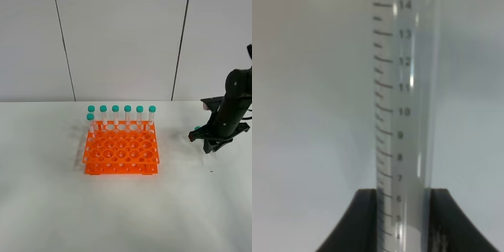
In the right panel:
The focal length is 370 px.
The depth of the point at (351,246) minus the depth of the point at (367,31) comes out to -3.0 inches.
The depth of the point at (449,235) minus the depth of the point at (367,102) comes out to -3.2 inches.
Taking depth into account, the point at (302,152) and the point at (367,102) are 1.6 inches apart.
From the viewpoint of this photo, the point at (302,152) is 7.1 inches away.
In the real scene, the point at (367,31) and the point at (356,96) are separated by 1.1 inches, point to point.
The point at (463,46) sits 6.3 inches from the camera.
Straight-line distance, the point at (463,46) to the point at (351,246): 4.2 inches.
